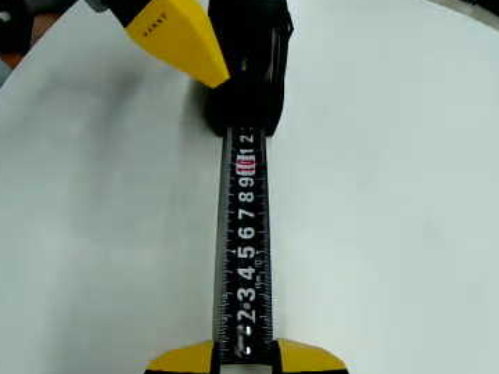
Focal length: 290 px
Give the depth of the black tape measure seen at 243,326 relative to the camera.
Somewhere near 0.116 m.
